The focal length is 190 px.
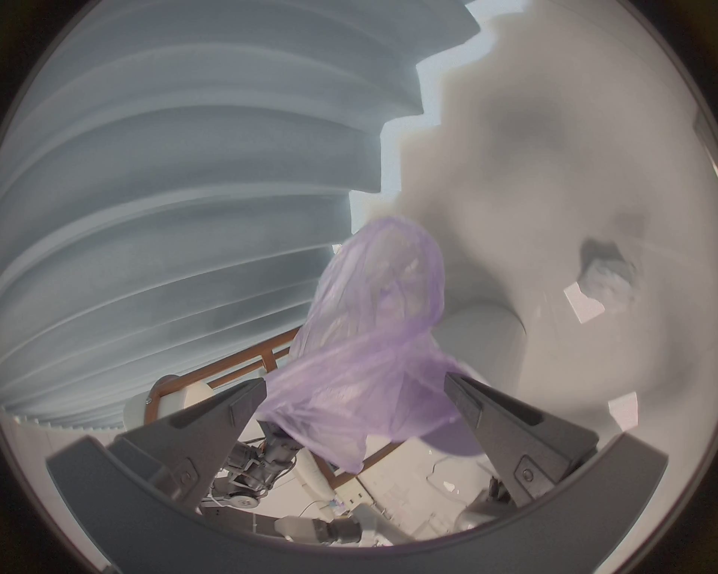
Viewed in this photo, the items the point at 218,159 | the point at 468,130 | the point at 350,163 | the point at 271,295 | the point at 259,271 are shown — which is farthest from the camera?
the point at 271,295

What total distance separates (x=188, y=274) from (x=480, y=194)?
25.31 inches

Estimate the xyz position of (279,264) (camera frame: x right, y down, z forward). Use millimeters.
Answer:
(-256, -80, 610)

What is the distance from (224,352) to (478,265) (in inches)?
40.22

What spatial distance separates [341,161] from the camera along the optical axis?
371mm

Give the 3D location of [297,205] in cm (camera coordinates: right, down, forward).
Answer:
(-15.7, -21.7, 47.2)

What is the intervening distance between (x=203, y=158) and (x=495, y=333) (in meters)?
0.54

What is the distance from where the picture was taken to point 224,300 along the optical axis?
1.693ft

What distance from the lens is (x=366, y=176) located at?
0.42 metres

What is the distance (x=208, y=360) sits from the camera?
721 mm

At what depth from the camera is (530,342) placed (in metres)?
0.30

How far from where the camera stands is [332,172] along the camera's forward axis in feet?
1.20

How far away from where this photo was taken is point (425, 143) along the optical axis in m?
0.36

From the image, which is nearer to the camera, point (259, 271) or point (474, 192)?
point (474, 192)

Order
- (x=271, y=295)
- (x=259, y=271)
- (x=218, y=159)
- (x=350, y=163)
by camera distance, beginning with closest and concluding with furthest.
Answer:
(x=218, y=159), (x=350, y=163), (x=259, y=271), (x=271, y=295)

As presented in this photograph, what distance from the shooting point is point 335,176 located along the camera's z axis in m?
0.37

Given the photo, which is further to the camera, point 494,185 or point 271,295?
point 271,295

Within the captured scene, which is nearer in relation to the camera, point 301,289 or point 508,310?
point 508,310

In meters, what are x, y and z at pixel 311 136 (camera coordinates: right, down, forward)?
(-0.090, -0.298, 0.315)

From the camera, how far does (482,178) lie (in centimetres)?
30.1

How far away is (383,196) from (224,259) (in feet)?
1.45

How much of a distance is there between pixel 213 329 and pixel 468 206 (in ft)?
2.87

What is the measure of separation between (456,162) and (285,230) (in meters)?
0.43
